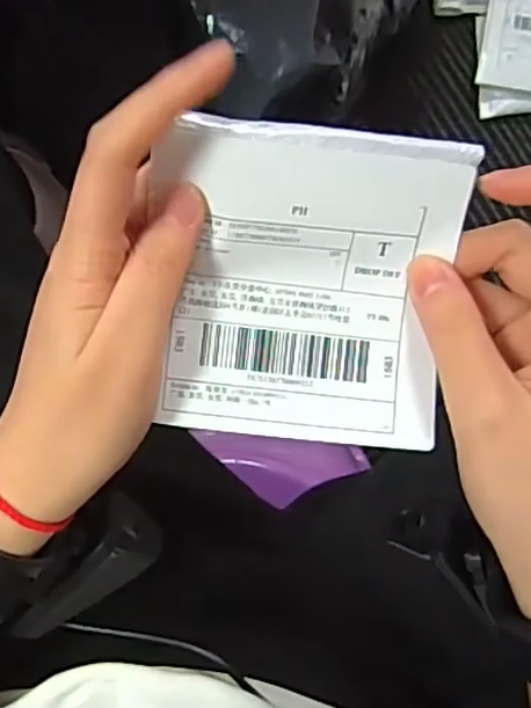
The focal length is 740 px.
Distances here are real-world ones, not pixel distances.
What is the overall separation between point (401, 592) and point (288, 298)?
19.8 centimetres

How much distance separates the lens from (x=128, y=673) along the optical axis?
29.8 cm

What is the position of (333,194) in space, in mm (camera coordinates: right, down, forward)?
(21, -51, 241)

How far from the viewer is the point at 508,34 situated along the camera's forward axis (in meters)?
0.82

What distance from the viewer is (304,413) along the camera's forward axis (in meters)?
0.26

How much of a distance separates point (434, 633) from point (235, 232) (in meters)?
0.24

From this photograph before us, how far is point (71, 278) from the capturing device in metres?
0.22

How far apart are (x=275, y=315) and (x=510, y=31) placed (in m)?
0.71

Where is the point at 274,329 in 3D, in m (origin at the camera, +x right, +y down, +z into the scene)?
(0.002, -0.008, 0.255)

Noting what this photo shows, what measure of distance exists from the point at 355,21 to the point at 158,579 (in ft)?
1.67

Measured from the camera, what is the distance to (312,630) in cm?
37.2

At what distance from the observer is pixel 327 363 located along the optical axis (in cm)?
25.8

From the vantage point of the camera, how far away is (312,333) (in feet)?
0.84

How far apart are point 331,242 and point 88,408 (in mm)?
96

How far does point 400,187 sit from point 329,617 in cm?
22.8

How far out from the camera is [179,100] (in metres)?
0.21

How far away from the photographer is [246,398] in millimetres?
254

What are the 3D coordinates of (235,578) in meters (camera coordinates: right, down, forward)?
(-0.017, 0.117, 0.383)
